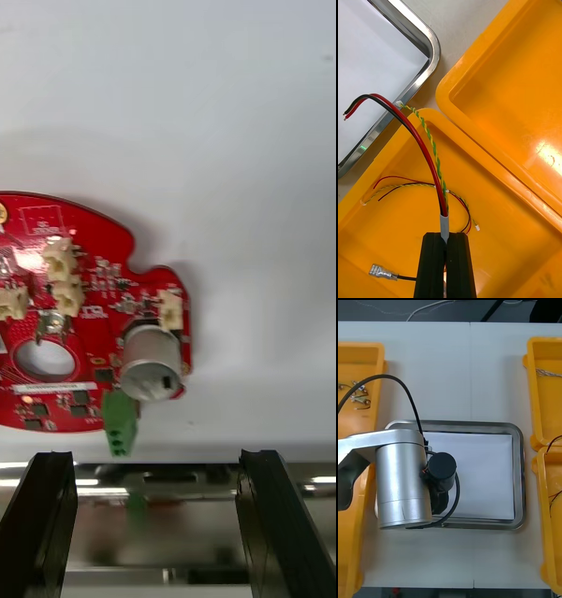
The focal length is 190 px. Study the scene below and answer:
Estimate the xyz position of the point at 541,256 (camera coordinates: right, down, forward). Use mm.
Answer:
(163, 184, 310)

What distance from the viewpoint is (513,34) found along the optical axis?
260 mm

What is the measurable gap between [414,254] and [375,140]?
200 millimetres

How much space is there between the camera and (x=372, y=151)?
28.1 centimetres

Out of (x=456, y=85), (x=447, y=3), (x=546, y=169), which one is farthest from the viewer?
(x=546, y=169)

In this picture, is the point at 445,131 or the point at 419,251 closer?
the point at 445,131

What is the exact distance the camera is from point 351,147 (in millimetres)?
279

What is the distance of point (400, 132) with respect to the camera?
213 millimetres

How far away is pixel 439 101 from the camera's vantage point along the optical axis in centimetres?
20.9

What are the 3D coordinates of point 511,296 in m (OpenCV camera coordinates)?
(0.114, 0.260, 0.320)

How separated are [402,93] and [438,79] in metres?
0.057

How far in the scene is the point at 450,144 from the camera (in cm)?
28.2

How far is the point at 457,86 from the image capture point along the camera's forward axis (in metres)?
0.214

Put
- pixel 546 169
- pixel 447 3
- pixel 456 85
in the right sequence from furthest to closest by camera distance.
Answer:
pixel 546 169
pixel 447 3
pixel 456 85

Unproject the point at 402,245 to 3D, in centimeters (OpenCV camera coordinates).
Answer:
(-7.3, 16.1, 30.4)

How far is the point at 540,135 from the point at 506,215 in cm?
14.0

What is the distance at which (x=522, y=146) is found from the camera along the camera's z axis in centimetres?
28.3

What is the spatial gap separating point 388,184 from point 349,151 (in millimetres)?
77

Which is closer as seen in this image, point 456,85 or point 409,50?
point 456,85

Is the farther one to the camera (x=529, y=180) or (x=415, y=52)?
(x=415, y=52)

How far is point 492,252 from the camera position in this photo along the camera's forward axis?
30.7 cm

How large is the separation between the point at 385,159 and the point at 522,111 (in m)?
0.206

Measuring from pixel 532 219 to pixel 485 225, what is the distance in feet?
0.258
